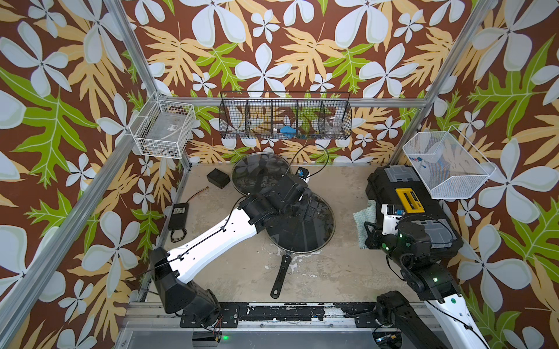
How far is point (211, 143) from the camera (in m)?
1.160
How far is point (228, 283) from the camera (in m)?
0.829
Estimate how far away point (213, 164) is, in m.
1.276
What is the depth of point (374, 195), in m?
0.977
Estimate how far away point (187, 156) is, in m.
1.220
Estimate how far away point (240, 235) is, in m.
0.455
